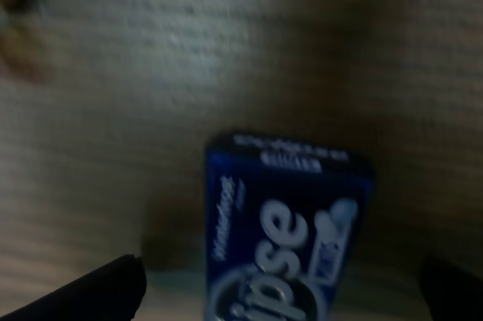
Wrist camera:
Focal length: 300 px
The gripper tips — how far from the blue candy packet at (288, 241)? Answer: 32 mm.
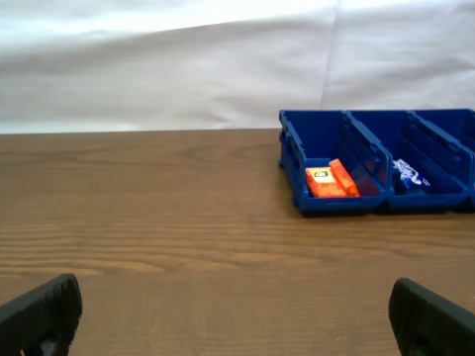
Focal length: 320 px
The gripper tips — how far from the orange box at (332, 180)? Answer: 331 mm.
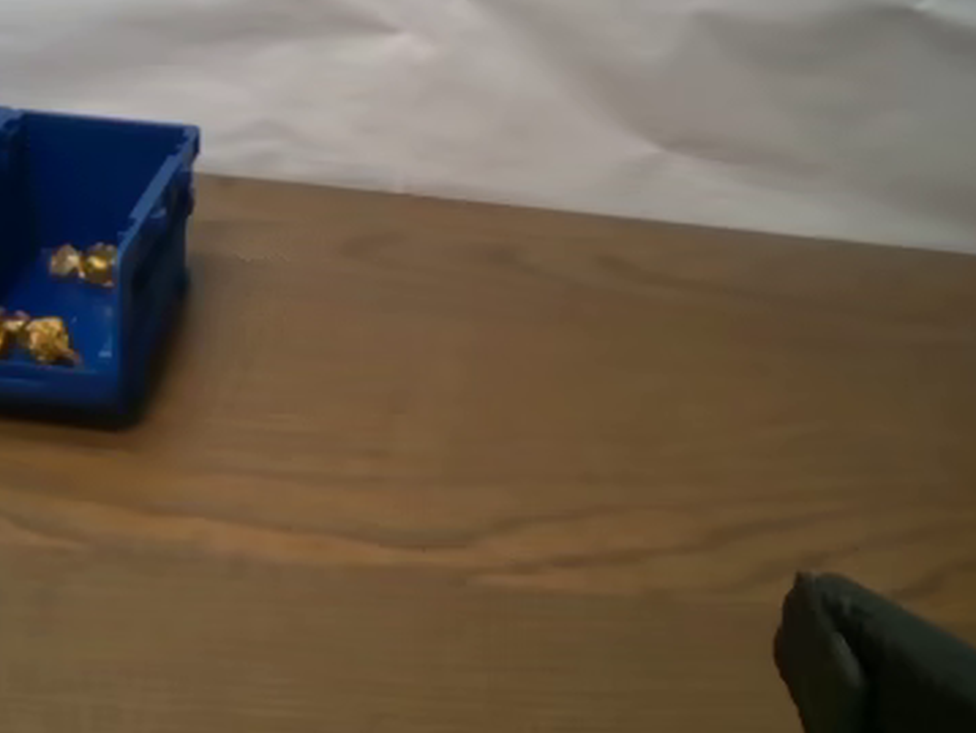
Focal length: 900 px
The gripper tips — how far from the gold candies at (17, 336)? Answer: 341 mm.
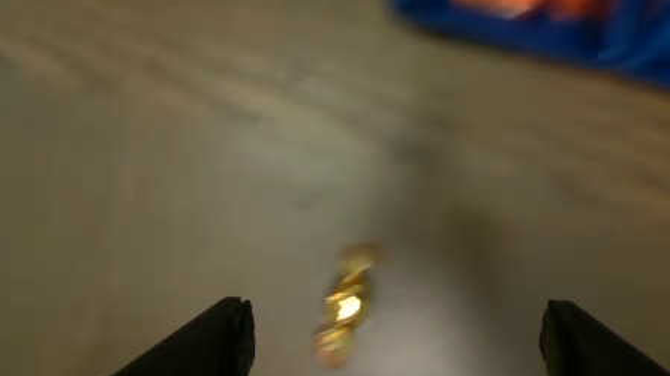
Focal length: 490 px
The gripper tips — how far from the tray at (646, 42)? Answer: 163 mm.
